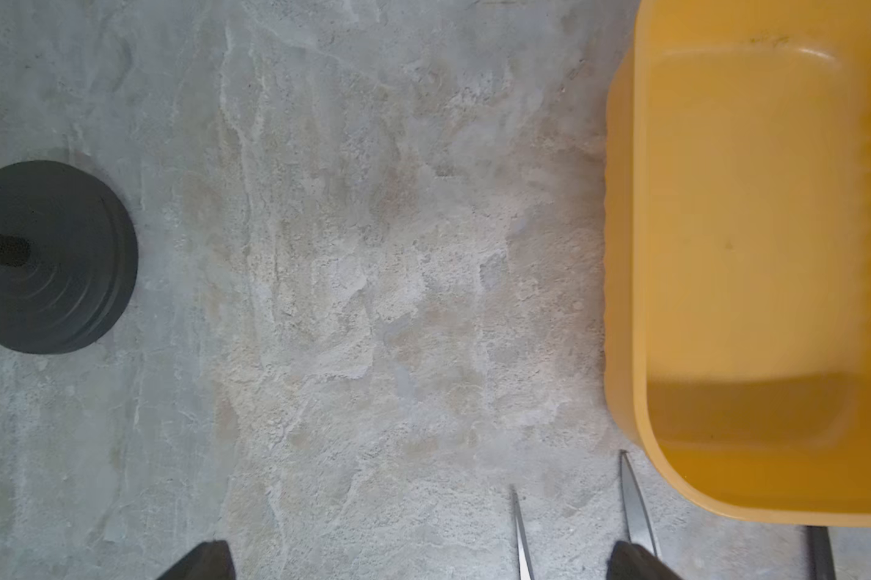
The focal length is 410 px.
The lateral shift required before the jaws line up with the black round-based stand at pixel <41, 259> is 21.9 cm left.
The black round-based stand at pixel <41, 259> lies at roughly 23.5 cm from the camera.
